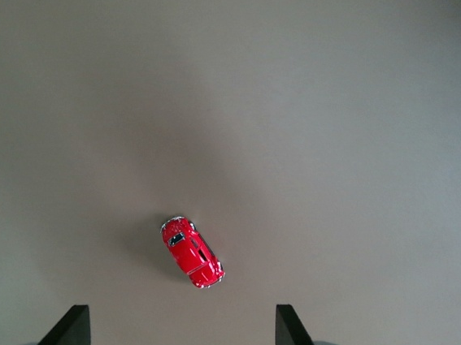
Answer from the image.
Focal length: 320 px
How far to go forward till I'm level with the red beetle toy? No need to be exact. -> about 25 cm
